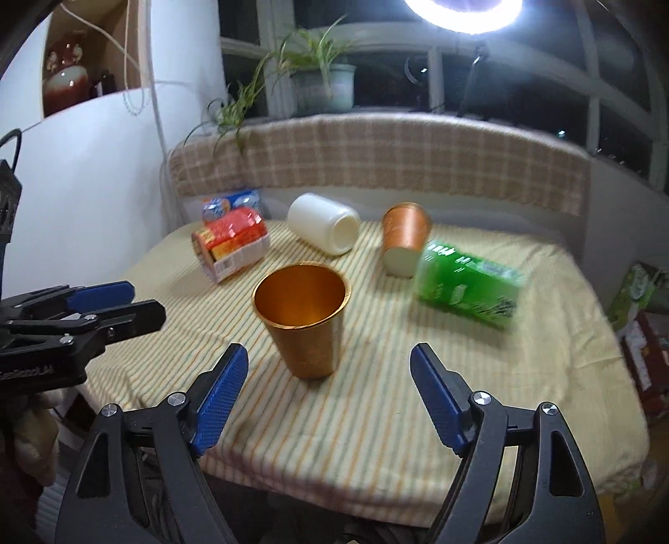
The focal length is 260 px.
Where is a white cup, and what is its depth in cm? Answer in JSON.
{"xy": [324, 227], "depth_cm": 34.0}
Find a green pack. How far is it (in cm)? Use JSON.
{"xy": [468, 288], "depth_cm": 23.0}
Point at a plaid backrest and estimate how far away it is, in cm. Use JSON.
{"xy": [376, 154], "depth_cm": 39.9}
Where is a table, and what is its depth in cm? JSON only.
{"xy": [376, 419], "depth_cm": 17.9}
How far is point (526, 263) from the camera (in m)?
0.302
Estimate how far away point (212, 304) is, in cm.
31.2
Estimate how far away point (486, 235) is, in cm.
38.1
